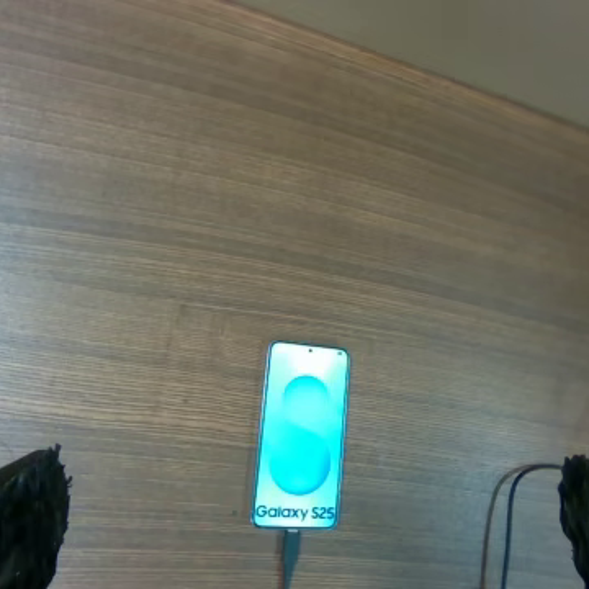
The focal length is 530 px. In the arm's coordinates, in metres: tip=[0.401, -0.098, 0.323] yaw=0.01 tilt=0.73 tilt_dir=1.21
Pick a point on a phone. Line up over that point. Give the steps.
Phone: pixel (308, 368)
Going straight down, the gripper lands at: (185, 425)
Offset right in the image ≈ 0.095 m
Offset up in the image ≈ 0.047 m
Image right, in the arm's axes = (cos(yaw), sin(yaw)) = (cos(0.01), sin(0.01)) = (1.000, 0.010)
Image up, in the arm's axes = (-sin(yaw), cos(yaw)) = (-0.010, 1.000)
Move = offset right × image right + offset up × image up = 0.095 × (1.000, 0.010) + 0.047 × (-0.010, 1.000) = (0.095, 0.048) m
New position = tip + move = (0.401, -0.098) + (0.095, 0.048) = (0.496, -0.050) m
Distance to move = √(0.095² + 0.048²) = 0.106 m
Lined up already (within 0.02 m)? 0.106 ≥ 0.02, so no
